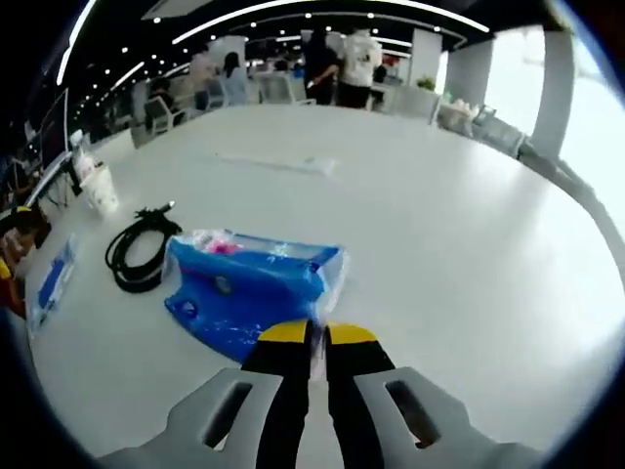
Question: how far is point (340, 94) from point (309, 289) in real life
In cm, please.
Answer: 253.7

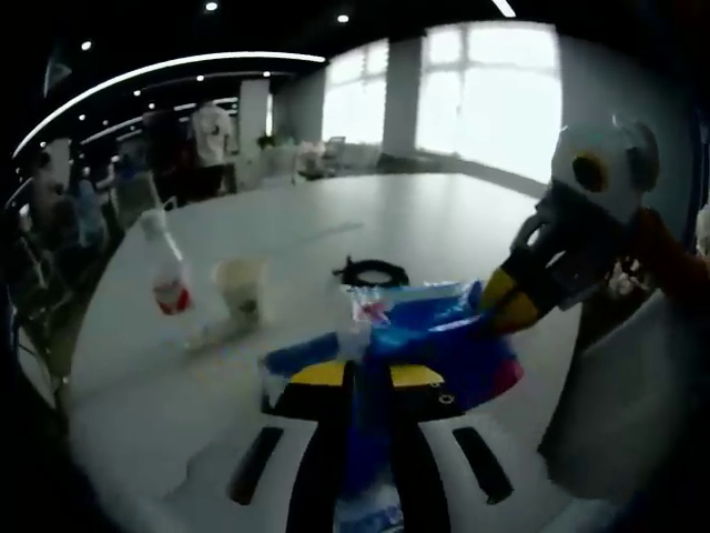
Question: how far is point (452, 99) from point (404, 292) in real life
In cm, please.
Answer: 269.4

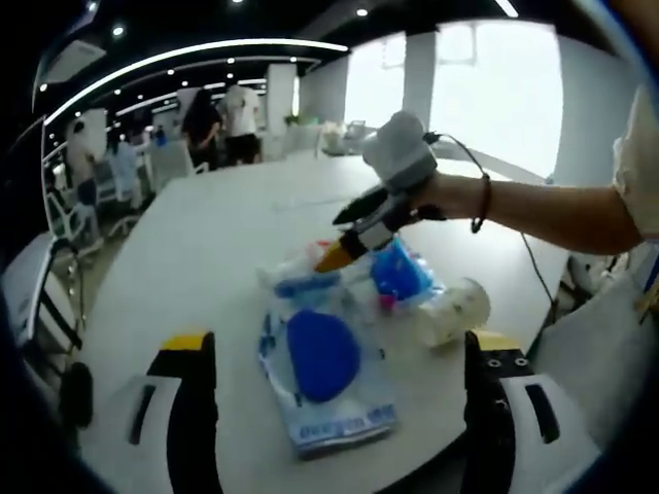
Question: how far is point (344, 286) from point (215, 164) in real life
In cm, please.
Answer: 246.4

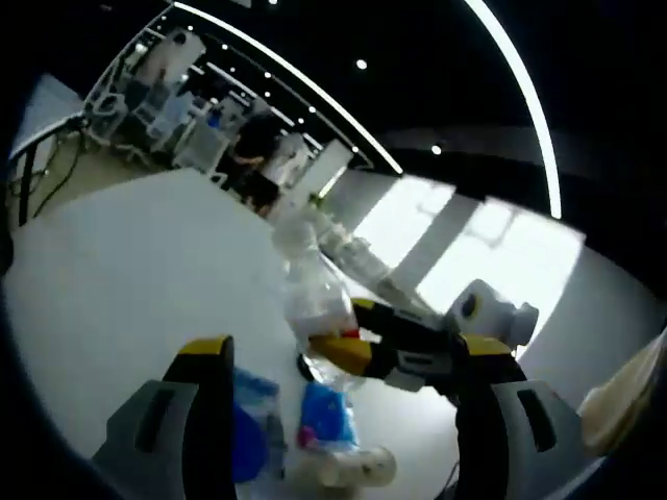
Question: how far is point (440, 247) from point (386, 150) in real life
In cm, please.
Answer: 231.4

